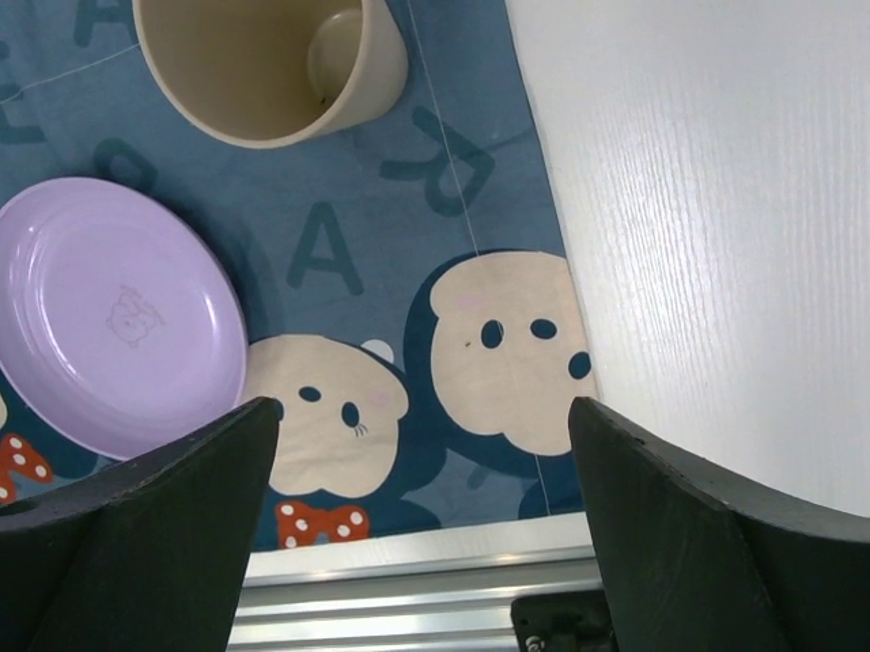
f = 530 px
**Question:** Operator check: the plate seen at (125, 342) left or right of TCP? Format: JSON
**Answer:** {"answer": "left"}

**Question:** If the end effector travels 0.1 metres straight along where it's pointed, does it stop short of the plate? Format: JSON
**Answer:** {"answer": true}

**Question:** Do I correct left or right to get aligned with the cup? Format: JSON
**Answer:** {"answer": "left"}

